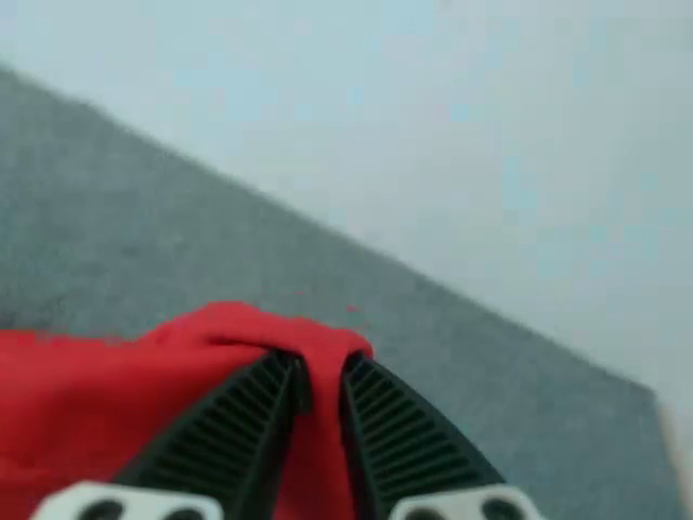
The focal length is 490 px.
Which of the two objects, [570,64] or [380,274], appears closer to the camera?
[570,64]

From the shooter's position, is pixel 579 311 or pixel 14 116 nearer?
pixel 14 116

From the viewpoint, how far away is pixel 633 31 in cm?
45.4

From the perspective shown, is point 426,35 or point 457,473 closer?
point 457,473

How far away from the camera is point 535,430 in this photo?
523mm

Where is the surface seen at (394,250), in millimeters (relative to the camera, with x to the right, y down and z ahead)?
(49, -13, 638)

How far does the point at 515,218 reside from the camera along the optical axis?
1.899ft

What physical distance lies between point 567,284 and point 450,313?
0.509ft

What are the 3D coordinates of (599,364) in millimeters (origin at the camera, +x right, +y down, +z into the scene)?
(319, 137, 645)

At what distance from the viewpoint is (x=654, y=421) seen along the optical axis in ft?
2.002

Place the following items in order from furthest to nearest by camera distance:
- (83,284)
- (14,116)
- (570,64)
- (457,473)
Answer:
(14,116), (570,64), (83,284), (457,473)

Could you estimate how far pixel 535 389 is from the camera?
56.6 cm

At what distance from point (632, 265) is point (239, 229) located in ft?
1.525

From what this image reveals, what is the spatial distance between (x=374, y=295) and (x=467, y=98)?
23.7 cm

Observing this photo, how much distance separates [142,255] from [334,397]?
407 millimetres

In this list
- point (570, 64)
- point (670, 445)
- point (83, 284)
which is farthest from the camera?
point (670, 445)

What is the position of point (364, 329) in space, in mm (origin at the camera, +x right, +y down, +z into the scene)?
(8, 74, 522)

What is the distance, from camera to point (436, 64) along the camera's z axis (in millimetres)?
503

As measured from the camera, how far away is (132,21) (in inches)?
21.01

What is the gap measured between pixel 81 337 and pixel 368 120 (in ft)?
1.169

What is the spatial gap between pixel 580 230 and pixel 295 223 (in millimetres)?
338

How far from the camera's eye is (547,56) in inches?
18.88

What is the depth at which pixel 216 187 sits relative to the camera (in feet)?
1.912
